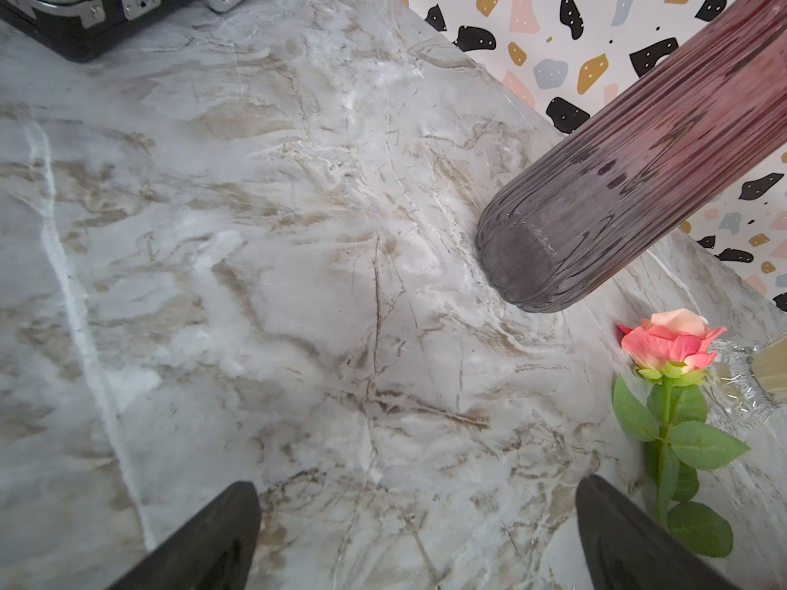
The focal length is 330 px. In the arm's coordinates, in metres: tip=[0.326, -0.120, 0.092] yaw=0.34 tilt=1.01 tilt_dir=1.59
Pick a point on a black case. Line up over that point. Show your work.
Black case: pixel (79, 27)
Where the gripper would land: (338, 491)
Offset right in the image ≈ -0.160 m
Offset up in the image ≈ 0.199 m
Image right, in the arm's axes = (cos(yaw), sin(yaw)) = (cos(0.34), sin(0.34)) = (0.943, 0.333)
Image up, in the arm's axes = (-sin(yaw), cos(yaw)) = (-0.333, 0.943)
Move = offset right × image right + offset up × image up = -0.160 × (0.943, 0.333) + 0.199 × (-0.333, 0.943) = (-0.217, 0.134) m
Target = tip + move = (0.326, -0.120) + (-0.217, 0.134) = (0.109, 0.014) m
Length of the move = √((-0.217)² + 0.134²) = 0.255 m
Lined up to begin with (within 0.02 m)? 0.255 ≥ 0.02, so no
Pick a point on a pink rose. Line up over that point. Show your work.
Pink rose: pixel (673, 339)
Where the gripper would land: (338, 491)
Offset right in the image ≈ 0.263 m
Offset up in the image ≈ 0.105 m
Image right, in the arm's axes = (cos(yaw), sin(yaw)) = (cos(0.34), sin(0.34)) = (0.943, 0.333)
Image up, in the arm's axes = (-sin(yaw), cos(yaw)) = (-0.333, 0.943)
Move = offset right × image right + offset up × image up = 0.263 × (0.943, 0.333) + 0.105 × (-0.333, 0.943) = (0.213, 0.187) m
Target = tip + move = (0.326, -0.120) + (0.213, 0.187) = (0.539, 0.067) m
Length of the move = √(0.213² + 0.187²) = 0.283 m
Lined up to begin with (within 0.02 m)? 0.283 ≥ 0.02, so no
